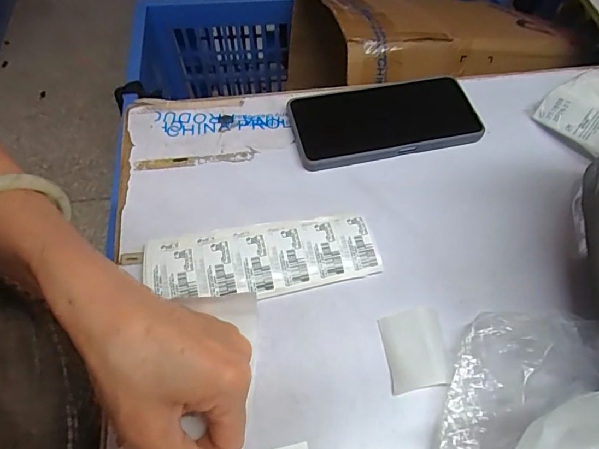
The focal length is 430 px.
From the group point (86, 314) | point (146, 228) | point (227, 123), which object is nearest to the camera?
point (86, 314)

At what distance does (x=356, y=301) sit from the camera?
302 millimetres

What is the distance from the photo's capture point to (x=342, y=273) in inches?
12.09

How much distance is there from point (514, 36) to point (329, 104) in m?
0.444

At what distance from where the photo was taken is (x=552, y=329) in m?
0.251

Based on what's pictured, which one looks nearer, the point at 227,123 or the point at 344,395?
the point at 344,395

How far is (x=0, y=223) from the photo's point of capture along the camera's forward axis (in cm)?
23.2

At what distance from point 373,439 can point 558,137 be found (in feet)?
0.997

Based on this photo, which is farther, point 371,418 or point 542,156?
point 542,156

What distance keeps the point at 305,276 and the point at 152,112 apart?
210 mm

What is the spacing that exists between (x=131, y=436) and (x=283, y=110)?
11.26 inches

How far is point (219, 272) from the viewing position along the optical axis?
0.302 meters

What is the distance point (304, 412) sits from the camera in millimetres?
267

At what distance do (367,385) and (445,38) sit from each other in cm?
55.9

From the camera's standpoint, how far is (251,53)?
1057 millimetres

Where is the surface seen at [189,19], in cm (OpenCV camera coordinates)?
(-24.3, -45.6, 96.6)

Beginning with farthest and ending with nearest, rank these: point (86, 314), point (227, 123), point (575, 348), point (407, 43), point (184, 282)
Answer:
1. point (407, 43)
2. point (227, 123)
3. point (184, 282)
4. point (575, 348)
5. point (86, 314)

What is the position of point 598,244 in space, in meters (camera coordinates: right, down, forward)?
(0.198, 0.014, 0.273)

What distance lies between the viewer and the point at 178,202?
352 mm

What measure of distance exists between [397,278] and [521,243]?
0.107 m

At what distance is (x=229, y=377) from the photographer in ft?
0.690

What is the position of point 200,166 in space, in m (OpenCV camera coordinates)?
(-0.082, -0.048, 0.364)

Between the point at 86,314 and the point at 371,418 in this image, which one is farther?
the point at 371,418
